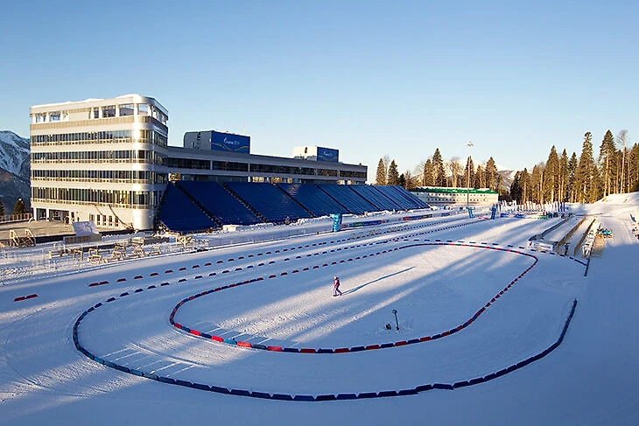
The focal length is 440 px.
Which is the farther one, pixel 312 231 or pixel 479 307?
pixel 312 231

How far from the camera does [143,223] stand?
44.2m

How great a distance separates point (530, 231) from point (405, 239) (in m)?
21.4

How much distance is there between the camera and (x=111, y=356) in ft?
46.3

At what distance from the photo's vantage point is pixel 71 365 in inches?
527

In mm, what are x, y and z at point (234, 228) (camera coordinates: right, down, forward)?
(-9379, 1732, 48281)

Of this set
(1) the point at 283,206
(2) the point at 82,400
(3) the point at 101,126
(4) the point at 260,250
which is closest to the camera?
(2) the point at 82,400

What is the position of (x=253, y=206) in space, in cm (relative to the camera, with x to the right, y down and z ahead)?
(-861, -91, 5725)

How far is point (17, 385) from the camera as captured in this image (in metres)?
11.9

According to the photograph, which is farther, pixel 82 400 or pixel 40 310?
pixel 40 310

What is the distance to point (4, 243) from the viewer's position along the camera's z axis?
111 ft

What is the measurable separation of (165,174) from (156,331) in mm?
35701

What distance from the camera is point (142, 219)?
145ft

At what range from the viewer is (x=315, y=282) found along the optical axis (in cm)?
2583

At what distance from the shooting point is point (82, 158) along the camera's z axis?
159ft

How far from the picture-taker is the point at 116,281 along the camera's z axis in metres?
24.7

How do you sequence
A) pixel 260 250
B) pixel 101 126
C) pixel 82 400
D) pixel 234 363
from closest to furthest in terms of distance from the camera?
pixel 82 400
pixel 234 363
pixel 260 250
pixel 101 126

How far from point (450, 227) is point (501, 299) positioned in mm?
40241

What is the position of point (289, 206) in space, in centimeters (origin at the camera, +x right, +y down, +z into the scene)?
(-435, -88, 6331)

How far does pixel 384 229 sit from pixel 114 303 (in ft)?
131

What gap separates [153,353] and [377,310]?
9.91m

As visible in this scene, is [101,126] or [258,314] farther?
[101,126]

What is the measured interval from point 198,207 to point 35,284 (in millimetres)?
27031
